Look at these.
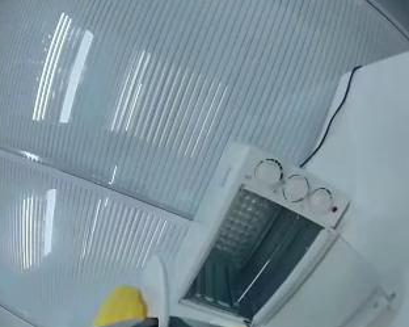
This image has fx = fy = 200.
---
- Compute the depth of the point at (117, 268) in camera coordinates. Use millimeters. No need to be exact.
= 675
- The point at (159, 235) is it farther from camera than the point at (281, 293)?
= Yes.
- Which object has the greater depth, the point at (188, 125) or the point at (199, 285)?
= point at (188, 125)
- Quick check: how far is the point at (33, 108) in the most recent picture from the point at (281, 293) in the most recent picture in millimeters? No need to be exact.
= 1017
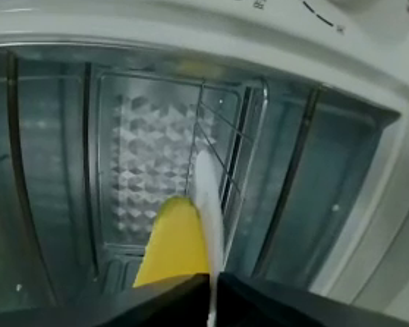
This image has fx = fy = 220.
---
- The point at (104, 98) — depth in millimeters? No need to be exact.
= 268
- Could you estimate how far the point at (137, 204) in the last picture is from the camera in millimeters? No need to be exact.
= 334
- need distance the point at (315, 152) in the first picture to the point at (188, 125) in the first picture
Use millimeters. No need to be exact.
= 429
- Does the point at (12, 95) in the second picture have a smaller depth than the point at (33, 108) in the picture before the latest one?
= Yes.
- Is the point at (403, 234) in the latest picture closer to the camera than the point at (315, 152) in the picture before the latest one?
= Yes.
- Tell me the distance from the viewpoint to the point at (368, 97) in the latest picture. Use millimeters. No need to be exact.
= 73
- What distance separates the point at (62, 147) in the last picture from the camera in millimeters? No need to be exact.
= 238
